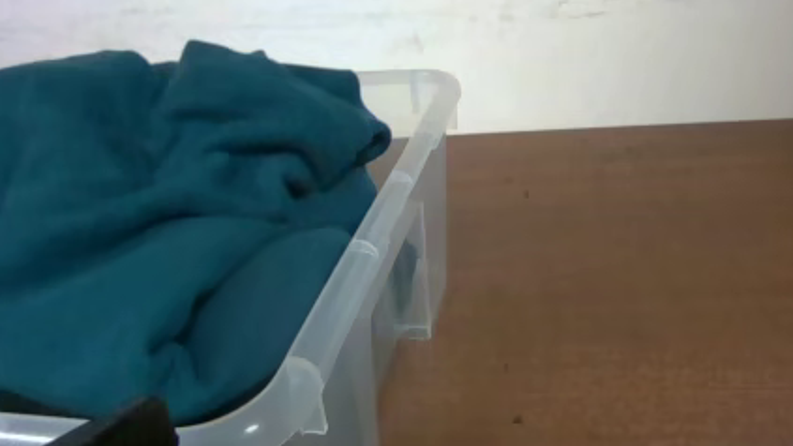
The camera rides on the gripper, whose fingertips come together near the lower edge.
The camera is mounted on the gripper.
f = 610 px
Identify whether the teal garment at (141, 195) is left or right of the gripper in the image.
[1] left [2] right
1
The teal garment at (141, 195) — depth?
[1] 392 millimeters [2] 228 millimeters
2
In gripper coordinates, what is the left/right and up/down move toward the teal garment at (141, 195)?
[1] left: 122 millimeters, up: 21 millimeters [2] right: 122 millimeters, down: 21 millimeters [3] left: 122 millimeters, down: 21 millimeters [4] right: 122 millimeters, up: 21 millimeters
3
